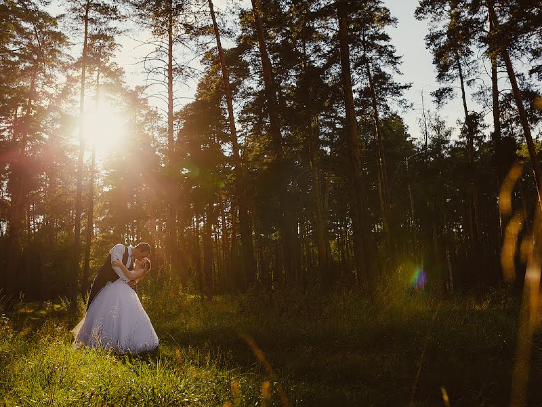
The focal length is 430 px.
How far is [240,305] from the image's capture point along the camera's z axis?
11.9m

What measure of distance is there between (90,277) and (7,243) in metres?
11.3

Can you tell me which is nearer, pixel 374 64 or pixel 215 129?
pixel 374 64

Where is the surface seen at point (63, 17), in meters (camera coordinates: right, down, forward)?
(-10.81, -9.64, 21.87)

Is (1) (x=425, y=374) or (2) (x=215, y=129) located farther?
(2) (x=215, y=129)

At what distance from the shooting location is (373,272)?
1355cm

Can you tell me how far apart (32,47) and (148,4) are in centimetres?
740

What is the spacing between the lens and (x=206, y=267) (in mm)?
21902

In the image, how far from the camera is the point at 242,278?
1816cm

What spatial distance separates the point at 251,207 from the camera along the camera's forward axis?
76.6 feet

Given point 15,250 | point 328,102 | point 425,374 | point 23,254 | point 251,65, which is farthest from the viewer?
point 23,254

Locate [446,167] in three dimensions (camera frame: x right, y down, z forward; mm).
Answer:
(13286, -2690, 32594)

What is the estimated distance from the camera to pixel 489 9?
49.1ft

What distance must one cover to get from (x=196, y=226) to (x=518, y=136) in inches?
822

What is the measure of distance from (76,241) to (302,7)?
15113 millimetres

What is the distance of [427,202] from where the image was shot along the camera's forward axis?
1336 inches

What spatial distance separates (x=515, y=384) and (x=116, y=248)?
23.0ft

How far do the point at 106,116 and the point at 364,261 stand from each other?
57.0 ft

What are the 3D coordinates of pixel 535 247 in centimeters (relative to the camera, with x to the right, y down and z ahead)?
(991, 164, 1625)

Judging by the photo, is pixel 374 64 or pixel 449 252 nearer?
pixel 374 64

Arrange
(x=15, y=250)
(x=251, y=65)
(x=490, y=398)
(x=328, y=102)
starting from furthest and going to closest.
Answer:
(x=15, y=250) > (x=251, y=65) > (x=328, y=102) > (x=490, y=398)

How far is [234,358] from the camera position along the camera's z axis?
7.57 m

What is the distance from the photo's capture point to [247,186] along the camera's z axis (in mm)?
20555
